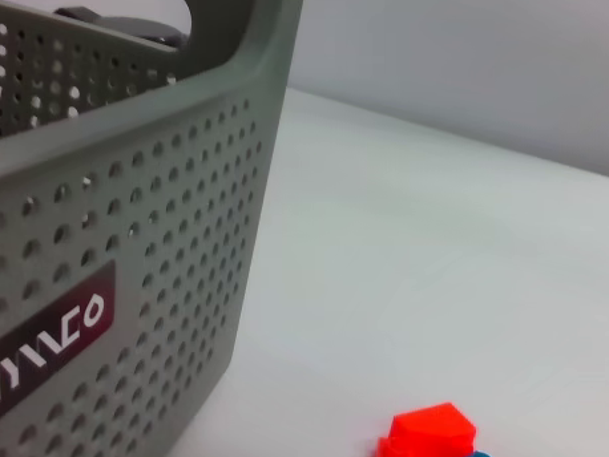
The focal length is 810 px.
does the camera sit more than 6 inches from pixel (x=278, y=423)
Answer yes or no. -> Yes
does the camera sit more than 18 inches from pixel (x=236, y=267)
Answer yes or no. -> No
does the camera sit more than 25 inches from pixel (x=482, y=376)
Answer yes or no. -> No
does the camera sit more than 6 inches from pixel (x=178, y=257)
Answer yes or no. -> Yes
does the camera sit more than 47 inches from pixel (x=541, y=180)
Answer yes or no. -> No
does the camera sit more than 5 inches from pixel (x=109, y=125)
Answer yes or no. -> Yes
